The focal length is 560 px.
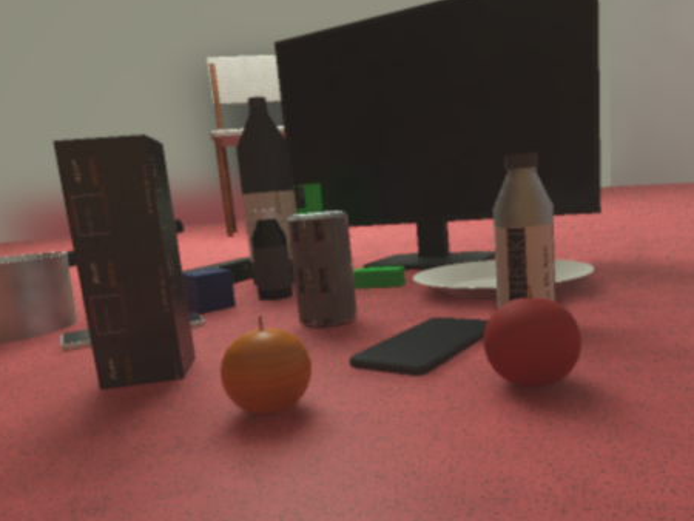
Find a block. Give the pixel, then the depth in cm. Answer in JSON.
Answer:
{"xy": [380, 278], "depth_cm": 82.7}

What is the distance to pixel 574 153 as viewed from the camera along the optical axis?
898 mm

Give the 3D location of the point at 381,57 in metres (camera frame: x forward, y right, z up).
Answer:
(1.046, 0.064, 0.366)

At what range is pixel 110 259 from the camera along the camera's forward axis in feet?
1.50

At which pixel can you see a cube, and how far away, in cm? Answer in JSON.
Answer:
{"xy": [208, 290], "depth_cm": 76.4}

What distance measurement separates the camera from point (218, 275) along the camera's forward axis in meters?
0.77

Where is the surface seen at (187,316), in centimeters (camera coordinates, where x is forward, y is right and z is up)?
(52.0, -14.5, -5.2)

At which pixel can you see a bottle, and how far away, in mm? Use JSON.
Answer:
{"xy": [264, 171], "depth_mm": 944}

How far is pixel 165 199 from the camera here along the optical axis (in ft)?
1.62

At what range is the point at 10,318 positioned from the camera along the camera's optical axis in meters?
0.70

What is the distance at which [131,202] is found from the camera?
0.45 metres

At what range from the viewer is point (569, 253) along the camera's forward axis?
100.9 cm

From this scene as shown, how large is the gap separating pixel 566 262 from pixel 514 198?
304 mm

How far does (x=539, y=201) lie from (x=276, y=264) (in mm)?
412

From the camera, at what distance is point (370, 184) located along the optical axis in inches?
43.07

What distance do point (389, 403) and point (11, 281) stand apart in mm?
543

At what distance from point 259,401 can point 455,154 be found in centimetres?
74.5

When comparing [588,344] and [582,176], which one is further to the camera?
[582,176]

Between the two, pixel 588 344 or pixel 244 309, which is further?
pixel 244 309
